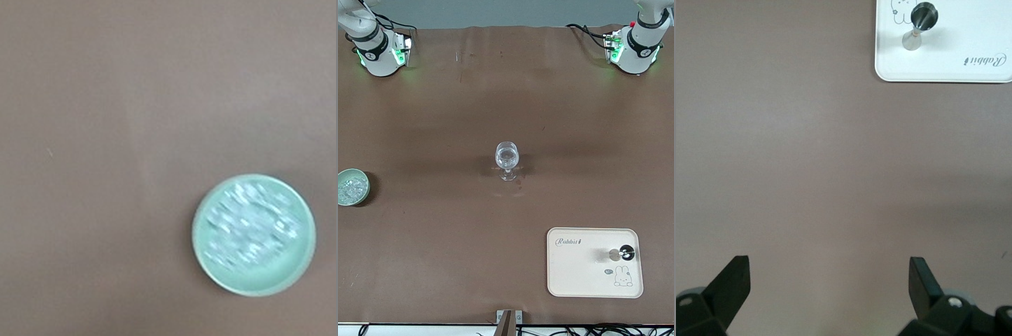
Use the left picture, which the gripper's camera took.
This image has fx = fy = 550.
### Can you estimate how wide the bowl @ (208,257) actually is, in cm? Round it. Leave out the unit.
14

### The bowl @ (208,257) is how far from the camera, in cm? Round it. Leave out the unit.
62

